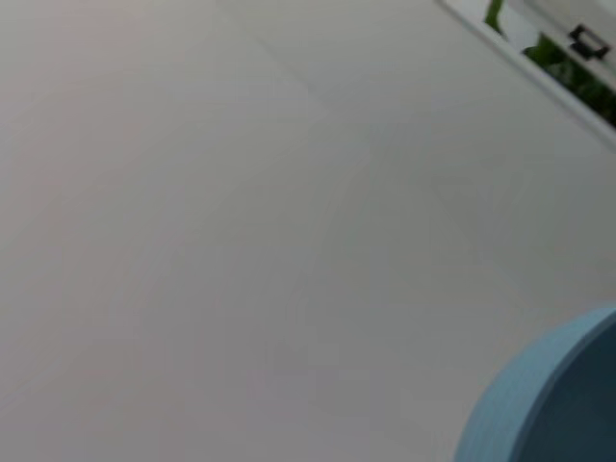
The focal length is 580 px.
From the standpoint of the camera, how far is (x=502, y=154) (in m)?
0.886

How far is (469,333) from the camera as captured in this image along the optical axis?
24.81 inches

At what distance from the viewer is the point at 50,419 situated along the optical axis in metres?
0.417

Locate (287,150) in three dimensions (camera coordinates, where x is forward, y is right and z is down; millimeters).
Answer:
(680, -17, -97)

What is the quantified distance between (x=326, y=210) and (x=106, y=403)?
315 mm

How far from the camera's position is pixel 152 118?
2.043ft

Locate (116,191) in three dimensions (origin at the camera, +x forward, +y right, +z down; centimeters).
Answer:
(55.0, -17.2, -4.0)

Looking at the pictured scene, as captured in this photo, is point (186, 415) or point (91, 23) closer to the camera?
point (186, 415)

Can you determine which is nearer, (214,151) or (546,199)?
(214,151)

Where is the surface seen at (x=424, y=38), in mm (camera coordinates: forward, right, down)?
(999, 209, -330)

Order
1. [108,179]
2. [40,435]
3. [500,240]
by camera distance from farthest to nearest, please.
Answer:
1. [500,240]
2. [108,179]
3. [40,435]

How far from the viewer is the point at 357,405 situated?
1.695ft

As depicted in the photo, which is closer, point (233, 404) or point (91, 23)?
point (233, 404)

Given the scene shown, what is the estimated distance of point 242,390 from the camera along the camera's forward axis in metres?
0.479

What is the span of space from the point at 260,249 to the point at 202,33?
1.076 feet

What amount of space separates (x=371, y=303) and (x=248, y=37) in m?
0.410

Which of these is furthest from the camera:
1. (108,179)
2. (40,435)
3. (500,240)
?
(500,240)

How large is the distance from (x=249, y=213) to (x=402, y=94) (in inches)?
14.95

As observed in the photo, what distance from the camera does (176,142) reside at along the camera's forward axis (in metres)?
0.616

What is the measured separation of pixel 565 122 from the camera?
3.396 ft

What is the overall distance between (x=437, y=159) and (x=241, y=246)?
35.9cm

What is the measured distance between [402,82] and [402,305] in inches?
16.22

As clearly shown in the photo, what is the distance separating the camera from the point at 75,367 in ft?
1.452
